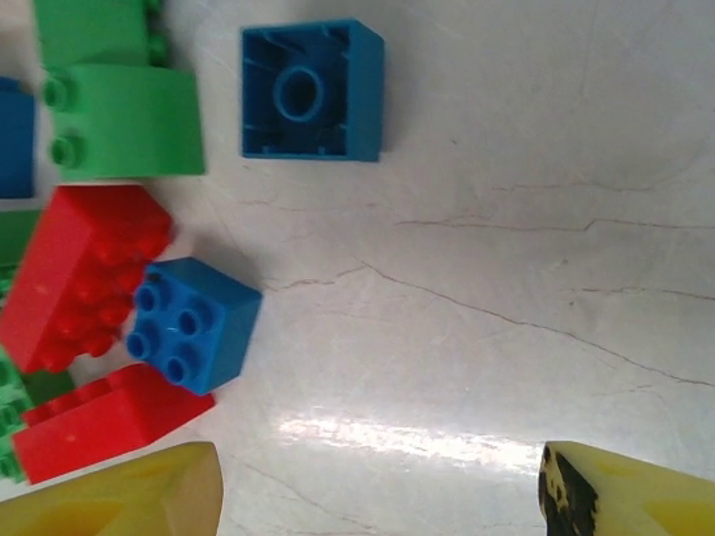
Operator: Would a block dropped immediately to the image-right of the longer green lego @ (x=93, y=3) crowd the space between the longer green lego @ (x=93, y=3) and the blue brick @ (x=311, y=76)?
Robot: yes
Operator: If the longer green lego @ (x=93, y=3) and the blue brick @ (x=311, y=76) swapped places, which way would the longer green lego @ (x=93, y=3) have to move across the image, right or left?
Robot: right
